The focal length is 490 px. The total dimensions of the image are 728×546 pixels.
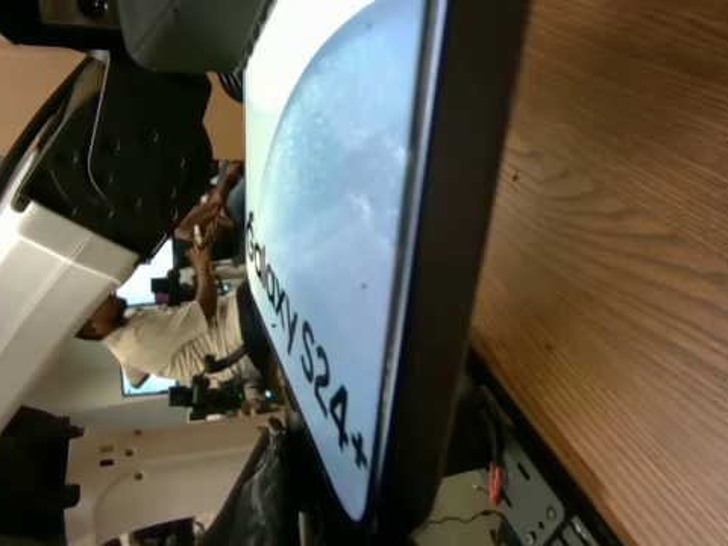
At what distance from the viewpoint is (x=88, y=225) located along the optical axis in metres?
0.22

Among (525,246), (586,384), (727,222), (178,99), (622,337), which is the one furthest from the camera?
(525,246)

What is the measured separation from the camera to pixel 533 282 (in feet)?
1.39

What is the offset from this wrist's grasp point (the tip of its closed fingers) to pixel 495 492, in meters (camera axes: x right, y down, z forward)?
(0.122, 0.158, 0.347)

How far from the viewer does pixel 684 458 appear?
31.7cm

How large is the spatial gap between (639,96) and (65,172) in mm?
337

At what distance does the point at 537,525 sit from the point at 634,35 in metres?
0.36

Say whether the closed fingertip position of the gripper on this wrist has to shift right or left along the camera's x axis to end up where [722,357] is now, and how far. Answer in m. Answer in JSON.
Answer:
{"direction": "right", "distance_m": 0.210}

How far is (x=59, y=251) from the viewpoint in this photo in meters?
0.22

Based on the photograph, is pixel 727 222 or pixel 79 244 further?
pixel 727 222

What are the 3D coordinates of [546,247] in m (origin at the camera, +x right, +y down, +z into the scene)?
(0.145, -0.020, 0.407)

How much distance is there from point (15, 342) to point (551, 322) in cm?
37.1

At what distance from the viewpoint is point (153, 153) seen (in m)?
0.21

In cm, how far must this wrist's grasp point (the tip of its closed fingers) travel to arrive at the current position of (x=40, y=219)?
19.2

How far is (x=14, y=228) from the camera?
213 millimetres

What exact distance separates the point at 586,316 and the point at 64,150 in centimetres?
35.1

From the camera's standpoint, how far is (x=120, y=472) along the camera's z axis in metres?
0.32

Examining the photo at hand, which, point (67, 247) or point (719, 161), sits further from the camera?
point (719, 161)

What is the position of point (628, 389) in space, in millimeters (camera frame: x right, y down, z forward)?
(179, 79, 349)

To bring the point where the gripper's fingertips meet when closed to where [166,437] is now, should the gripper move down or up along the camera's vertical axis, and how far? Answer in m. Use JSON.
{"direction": "down", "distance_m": 0.084}

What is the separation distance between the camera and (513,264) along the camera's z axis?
1.455ft

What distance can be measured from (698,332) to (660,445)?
0.261ft

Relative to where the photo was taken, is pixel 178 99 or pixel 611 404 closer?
pixel 178 99

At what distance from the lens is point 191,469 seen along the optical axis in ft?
1.11

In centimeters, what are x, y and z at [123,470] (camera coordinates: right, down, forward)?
(-16.4, 13.5, 32.2)

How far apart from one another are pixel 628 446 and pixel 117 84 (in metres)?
0.38

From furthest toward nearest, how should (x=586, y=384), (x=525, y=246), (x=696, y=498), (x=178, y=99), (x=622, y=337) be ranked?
1. (x=525, y=246)
2. (x=586, y=384)
3. (x=622, y=337)
4. (x=696, y=498)
5. (x=178, y=99)
